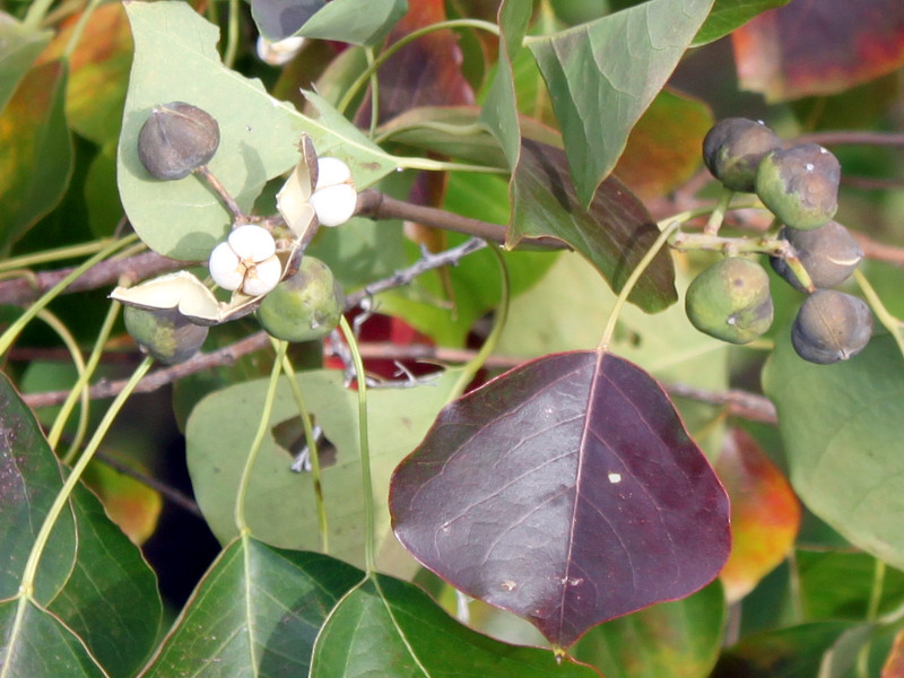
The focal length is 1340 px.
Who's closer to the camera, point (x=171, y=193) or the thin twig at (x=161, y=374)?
point (x=171, y=193)

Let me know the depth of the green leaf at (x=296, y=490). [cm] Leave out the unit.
22.5

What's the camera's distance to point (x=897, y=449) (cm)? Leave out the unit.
20.8

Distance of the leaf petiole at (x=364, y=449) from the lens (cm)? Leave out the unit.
19.9

